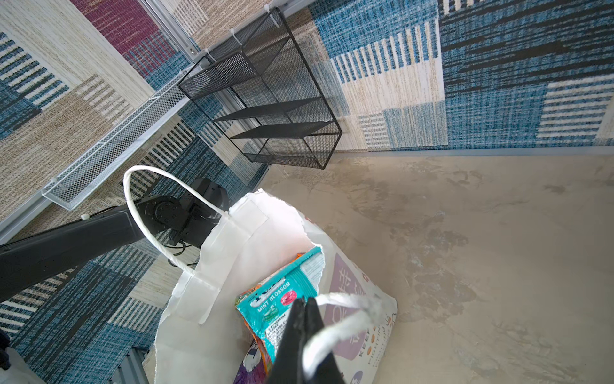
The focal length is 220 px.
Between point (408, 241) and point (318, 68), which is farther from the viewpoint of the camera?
point (318, 68)

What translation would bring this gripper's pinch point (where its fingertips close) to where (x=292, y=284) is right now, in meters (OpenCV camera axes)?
(-0.013, 0.056, 0.165)

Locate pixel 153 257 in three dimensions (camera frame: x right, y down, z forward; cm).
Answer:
(-45.1, 19.0, 64.9)

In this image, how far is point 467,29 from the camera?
1.129ft

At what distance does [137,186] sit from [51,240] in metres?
0.375

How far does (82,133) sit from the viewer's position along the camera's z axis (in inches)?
20.43

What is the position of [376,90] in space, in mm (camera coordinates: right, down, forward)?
(168, -213, 494)

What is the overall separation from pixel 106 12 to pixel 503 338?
983mm

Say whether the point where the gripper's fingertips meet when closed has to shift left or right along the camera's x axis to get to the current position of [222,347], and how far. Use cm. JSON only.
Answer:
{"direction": "left", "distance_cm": 10.2}

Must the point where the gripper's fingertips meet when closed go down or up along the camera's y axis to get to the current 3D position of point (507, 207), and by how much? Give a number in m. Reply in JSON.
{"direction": "up", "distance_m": 0.023}

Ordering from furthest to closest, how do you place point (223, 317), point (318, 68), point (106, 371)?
point (106, 371), point (318, 68), point (223, 317)

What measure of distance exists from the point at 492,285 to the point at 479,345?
81 mm

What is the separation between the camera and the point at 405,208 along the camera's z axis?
45.3cm

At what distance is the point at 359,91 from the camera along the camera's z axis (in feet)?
1.697

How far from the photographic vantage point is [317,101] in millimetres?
550

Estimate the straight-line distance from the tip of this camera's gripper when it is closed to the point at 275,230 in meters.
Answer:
0.246

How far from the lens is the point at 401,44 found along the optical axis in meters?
0.402

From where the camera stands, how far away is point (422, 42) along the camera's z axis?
15.18 inches

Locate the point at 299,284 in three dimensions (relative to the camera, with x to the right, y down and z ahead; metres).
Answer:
(-0.005, 0.105, 0.258)

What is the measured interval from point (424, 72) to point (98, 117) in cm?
75.7

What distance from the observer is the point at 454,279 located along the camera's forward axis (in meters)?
0.341

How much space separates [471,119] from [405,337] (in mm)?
408

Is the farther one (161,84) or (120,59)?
(161,84)

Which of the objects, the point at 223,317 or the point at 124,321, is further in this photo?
the point at 124,321

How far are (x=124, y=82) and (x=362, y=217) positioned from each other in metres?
0.693

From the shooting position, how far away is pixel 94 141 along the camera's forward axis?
0.535m

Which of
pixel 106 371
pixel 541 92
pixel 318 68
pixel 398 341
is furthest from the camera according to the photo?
pixel 106 371
